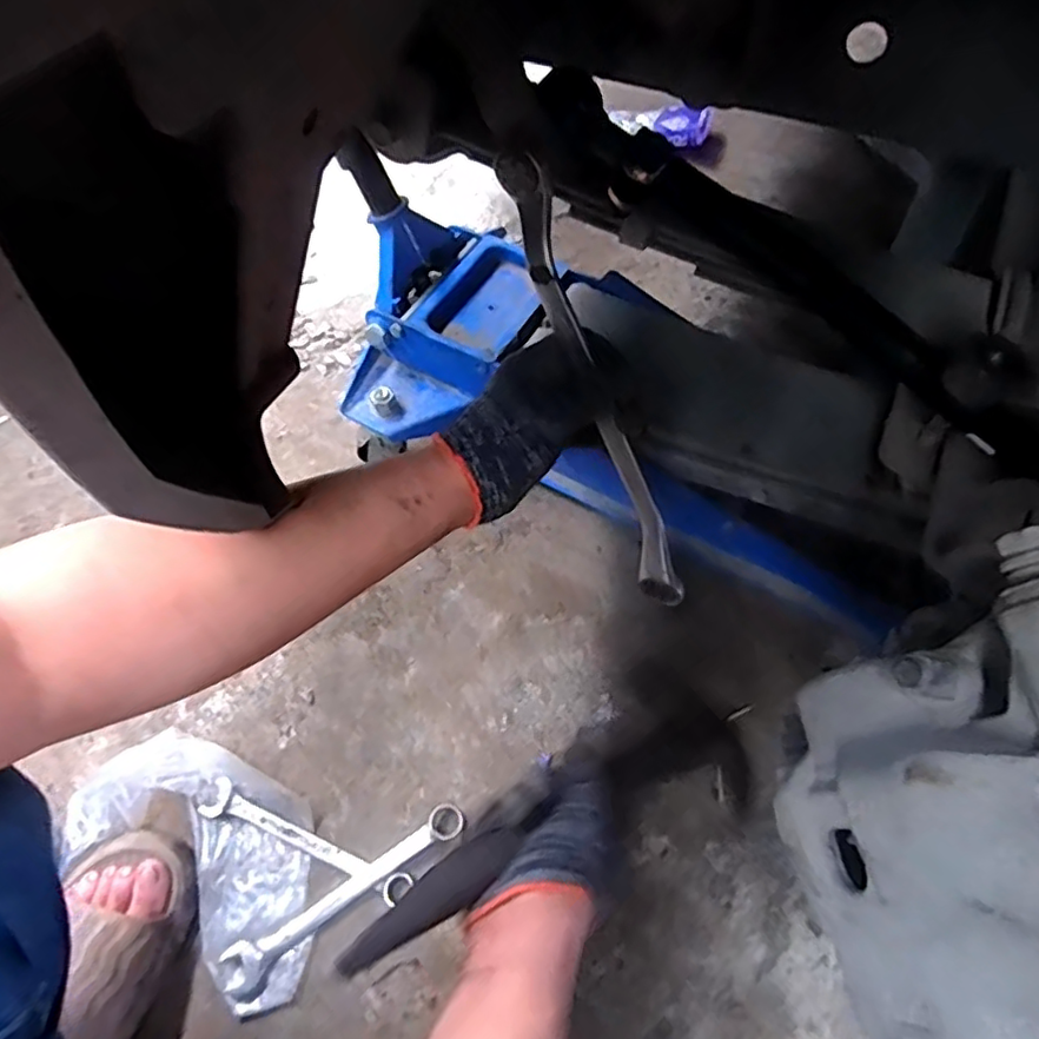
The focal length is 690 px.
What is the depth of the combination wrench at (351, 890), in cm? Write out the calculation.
Edges: (227, 989), (455, 806)
Physical span across the view ≈ 25.4 cm
Apparent span = √((455 - 227)² + (989 - 806)²) = 292 px
Depth = focal length · physical span / apparent span = 690 · 25.4 / 292 = 60.0 cm
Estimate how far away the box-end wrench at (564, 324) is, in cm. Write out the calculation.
Edges: (515, 157), (668, 605)
Physical span across the view ≈ 30.5 cm
Apparent span = √((668 - 515)² + (605 - 157)²) = 473 px
Depth = focal length · physical span / apparent span = 690 · 30.5 / 473 = 44.5 cm
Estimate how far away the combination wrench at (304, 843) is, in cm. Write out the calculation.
Edges: (214, 797), (402, 895)
Physical span across the view ≈ 18.9 cm
Apparent span = √((402 - 214)² + (895 - 797)²) = 212 px
Depth = focal length · physical span / apparent span = 690 · 18.9 / 212 = 61.5 cm
